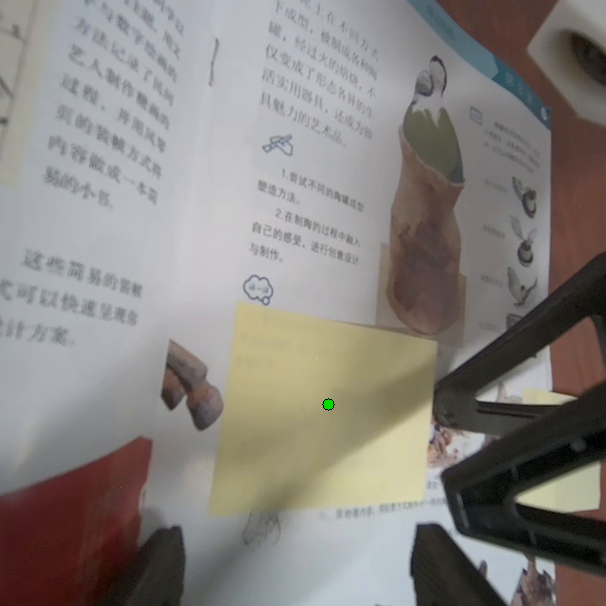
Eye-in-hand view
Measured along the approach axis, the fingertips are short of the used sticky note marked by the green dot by 34 mm.
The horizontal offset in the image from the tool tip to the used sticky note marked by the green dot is 7 mm right.
